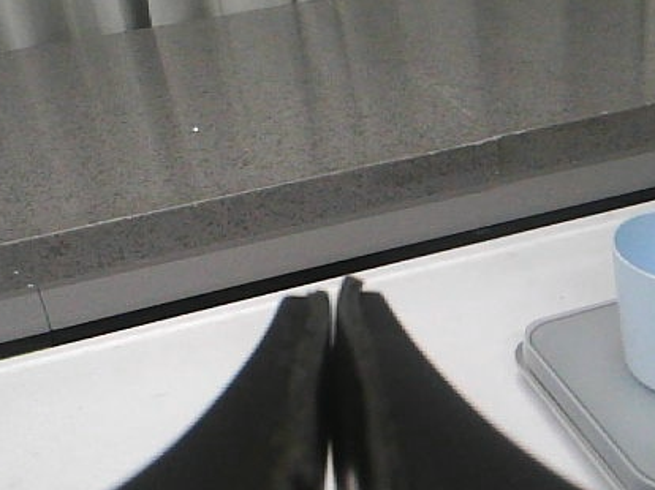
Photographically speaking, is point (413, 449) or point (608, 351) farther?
point (608, 351)

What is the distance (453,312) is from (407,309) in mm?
35

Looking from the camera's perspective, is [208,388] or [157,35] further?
[157,35]

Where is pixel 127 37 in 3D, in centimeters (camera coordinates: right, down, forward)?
(-28.1, -29.1, 106.9)

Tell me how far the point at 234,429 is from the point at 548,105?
2.065ft

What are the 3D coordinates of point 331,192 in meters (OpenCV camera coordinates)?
(0.003, -0.041, 0.604)

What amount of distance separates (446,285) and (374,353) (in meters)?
0.528

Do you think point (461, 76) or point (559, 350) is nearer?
point (559, 350)

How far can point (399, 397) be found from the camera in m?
0.088

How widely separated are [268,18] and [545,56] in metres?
0.443

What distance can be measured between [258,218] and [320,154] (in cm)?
7.8

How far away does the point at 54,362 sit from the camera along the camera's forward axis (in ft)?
1.944

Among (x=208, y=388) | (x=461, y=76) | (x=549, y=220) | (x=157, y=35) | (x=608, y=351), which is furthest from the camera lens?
(x=157, y=35)

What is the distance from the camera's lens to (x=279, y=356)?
9.9 cm

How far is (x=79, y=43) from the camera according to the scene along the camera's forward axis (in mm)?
1066

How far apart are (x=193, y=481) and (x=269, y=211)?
532 mm

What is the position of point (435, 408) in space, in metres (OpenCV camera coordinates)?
(0.012, 0.017, 0.085)

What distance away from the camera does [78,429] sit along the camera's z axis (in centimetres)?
53.1

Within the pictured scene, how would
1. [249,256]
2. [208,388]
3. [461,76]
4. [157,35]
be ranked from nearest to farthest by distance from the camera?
[208,388]
[249,256]
[461,76]
[157,35]

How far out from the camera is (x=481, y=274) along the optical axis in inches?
24.66

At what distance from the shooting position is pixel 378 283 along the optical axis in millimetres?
633

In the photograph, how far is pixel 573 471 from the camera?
450 mm

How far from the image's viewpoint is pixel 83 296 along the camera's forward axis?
0.604 metres
